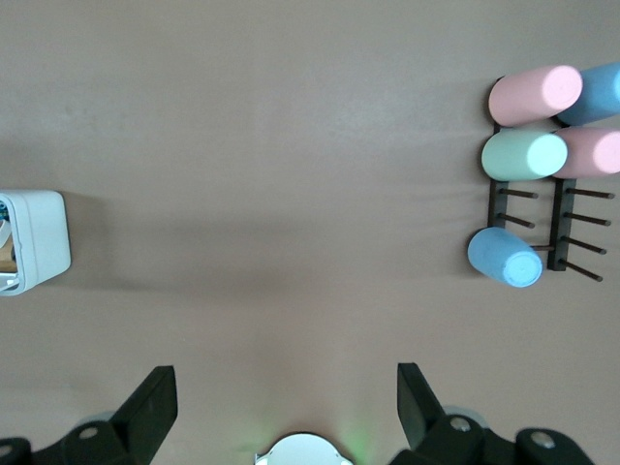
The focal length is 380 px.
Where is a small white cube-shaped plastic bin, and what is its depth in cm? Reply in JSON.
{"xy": [37, 218], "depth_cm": 55.3}
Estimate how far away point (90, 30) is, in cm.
57.8
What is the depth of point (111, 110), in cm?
60.2
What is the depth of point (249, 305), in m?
0.664
